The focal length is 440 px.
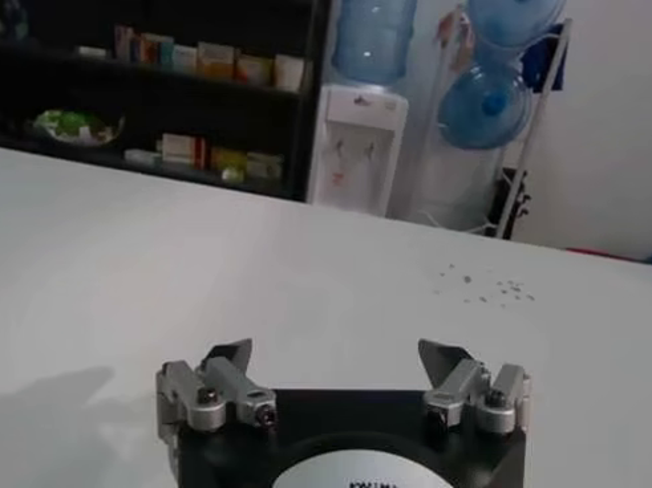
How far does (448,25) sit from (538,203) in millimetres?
910

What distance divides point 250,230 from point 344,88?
42.40 inches

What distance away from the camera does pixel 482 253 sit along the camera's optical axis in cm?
57.9

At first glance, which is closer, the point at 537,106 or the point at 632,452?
the point at 632,452

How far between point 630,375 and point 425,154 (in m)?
1.60

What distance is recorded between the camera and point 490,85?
1.42 meters

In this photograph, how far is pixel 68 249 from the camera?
1.422 feet

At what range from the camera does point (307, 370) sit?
32.9 centimetres

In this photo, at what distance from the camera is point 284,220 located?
584 mm

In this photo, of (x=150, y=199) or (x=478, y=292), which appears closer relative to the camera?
(x=478, y=292)

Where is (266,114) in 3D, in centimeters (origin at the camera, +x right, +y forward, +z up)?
(-25.6, 185.0, 55.1)

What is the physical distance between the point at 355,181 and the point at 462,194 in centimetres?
60.6

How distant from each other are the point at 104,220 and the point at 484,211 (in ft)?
5.74

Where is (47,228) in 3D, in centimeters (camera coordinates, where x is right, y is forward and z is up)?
(-30.6, 46.7, 1.7)

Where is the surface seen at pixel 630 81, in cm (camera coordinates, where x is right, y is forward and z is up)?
(116.9, 169.2, 62.5)

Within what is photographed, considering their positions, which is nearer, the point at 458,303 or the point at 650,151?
the point at 458,303

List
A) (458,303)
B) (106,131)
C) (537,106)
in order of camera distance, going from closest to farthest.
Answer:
(458,303) < (537,106) < (106,131)

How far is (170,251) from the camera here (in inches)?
18.18

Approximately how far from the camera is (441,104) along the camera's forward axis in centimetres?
150.6

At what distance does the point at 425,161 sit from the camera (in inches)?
75.09

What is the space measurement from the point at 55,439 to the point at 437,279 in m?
0.39

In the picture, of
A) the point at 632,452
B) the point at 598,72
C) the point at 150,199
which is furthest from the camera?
the point at 598,72

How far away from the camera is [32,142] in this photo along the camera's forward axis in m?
1.78
